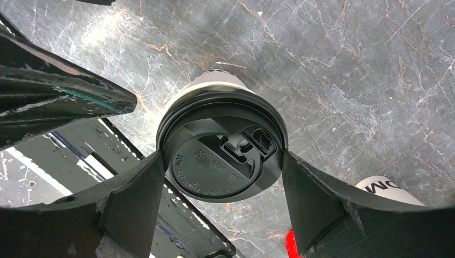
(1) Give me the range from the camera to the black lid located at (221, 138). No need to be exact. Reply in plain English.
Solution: Depth: 14 centimeters.
